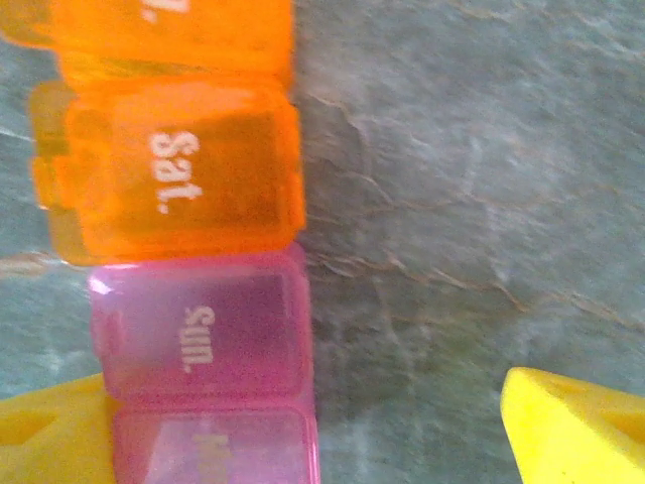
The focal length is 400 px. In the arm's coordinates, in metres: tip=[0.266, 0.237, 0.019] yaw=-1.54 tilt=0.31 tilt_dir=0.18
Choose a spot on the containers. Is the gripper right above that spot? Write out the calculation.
Containers: pixel (185, 250)
Spot straight below the gripper: (328, 378)
Offset right in the picture: about -0.023 m
Offset up in the picture: about 0.037 m
Picture right, in the arm's axes = (cos(yaw), sin(yaw)) = (cos(-1.54), sin(-1.54)) = (0.031, -1.000)
Picture up, in the arm's axes = (-sin(yaw), cos(yaw)) = (1.000, 0.031)
Move = offset right * picture right + offset up * picture up = -0.023 * (0.031, -1.000) + 0.037 * (1.000, 0.031) = (0.036, 0.024) m
New position = tip + move = (0.266, 0.237) + (0.036, 0.024) = (0.302, 0.261) m
Distance to move = sqrt(0.036^2 + 0.024^2) = 0.043 m
Lined up (within 0.02 m)? 0.043 >= 0.02, so no
